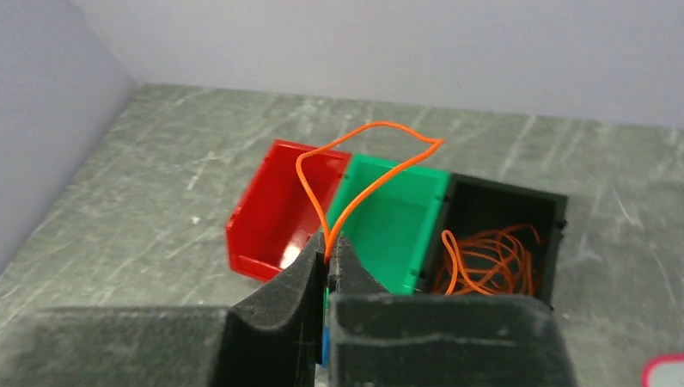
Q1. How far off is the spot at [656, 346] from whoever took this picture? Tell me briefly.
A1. Roughly 14.0 inches from the viewpoint.

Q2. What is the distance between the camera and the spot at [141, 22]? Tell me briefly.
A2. Somewhere near 26.2 inches.

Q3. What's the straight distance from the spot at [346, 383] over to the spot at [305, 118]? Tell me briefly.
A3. I get 24.6 inches.

